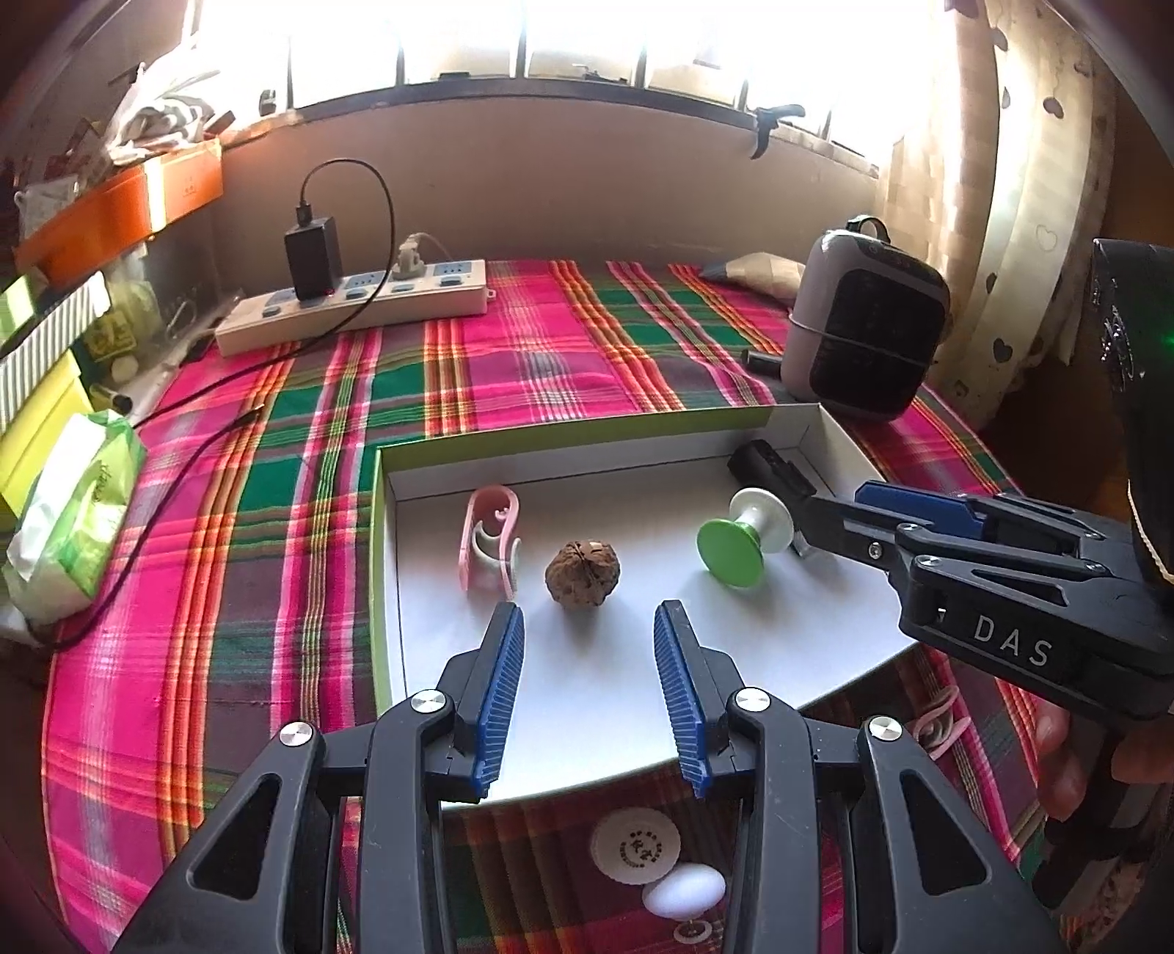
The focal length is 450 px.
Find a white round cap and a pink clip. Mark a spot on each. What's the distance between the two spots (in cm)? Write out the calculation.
White round cap: pixel (633, 842), depth ≈ 10.6 cm
Pink clip: pixel (491, 518), depth ≈ 18.8 cm
Difference across the image ≈ 10.9 cm
Depth difference = 18.8 - 10.6 = 8.2 cm
Total distance = √(difference across the image² + depth difference²) = √(10.9² + 8.2²) = 13.6 cm
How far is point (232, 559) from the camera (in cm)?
17.2
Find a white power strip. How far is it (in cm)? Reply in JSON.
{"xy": [450, 289], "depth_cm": 32.4}
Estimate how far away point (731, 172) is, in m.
0.447
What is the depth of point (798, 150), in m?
0.423
